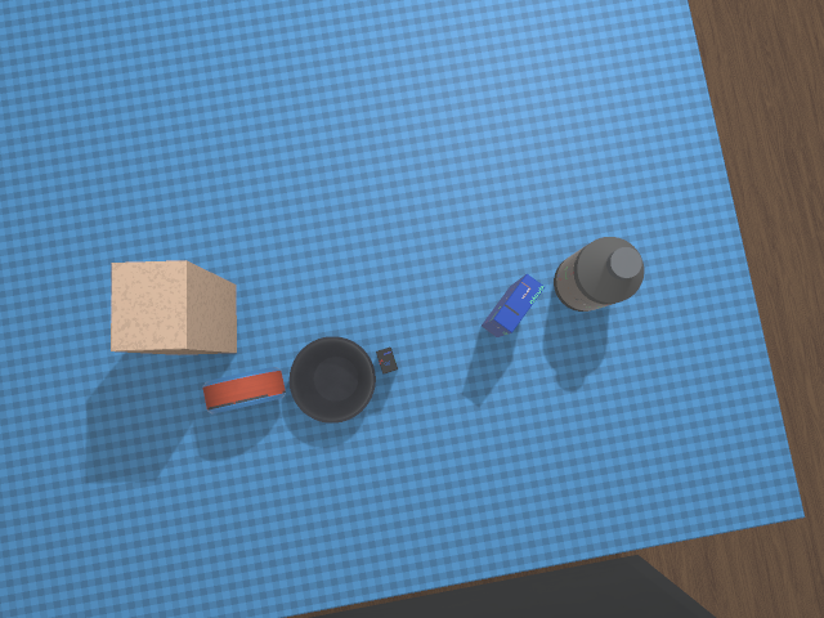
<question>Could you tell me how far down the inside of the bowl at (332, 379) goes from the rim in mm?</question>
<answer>38 mm</answer>
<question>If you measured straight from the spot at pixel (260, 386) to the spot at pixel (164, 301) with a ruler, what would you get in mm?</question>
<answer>146 mm</answer>
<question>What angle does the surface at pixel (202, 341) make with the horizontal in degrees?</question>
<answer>90 deg</answer>
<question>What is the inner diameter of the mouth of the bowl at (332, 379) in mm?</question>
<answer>89 mm</answer>
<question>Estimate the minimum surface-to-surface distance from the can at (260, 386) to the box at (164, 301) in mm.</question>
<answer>27 mm</answer>
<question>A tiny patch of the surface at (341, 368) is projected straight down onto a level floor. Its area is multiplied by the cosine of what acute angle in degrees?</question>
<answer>0 deg</answer>
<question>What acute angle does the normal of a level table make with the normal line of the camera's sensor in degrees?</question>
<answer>5 deg</answer>
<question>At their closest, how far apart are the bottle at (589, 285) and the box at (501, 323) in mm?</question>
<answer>36 mm</answer>
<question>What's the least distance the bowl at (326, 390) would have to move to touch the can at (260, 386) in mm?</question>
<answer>6 mm</answer>
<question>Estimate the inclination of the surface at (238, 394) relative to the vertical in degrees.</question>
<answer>86 deg</answer>
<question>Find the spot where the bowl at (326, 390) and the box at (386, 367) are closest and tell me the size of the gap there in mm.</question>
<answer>8 mm</answer>
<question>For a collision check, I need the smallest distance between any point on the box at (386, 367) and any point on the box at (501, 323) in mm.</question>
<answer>108 mm</answer>
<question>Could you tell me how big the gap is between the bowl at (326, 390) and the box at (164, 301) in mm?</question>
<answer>72 mm</answer>
